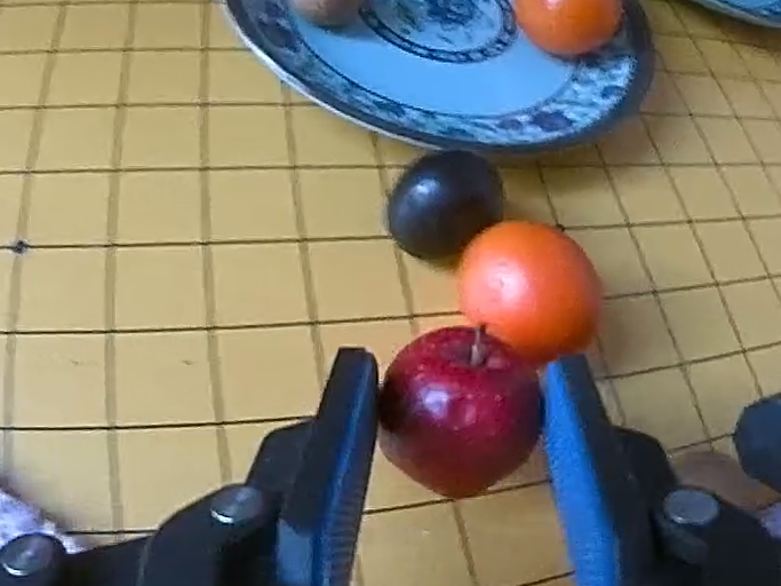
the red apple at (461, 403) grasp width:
1.2 in
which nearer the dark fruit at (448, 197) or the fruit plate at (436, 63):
the dark fruit
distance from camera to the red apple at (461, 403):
4.6 in
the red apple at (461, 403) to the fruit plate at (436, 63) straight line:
4.8 in
